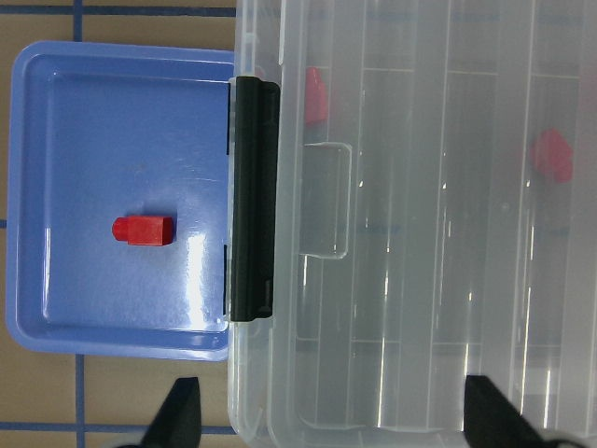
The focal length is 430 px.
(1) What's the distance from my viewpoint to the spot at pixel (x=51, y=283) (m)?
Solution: About 0.487 m
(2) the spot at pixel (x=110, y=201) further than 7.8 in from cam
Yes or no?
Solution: Yes
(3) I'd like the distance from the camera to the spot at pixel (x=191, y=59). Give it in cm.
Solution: About 45.3 cm
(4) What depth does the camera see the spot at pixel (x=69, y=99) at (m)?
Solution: About 0.479 m
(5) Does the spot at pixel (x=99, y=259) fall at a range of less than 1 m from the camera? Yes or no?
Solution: Yes
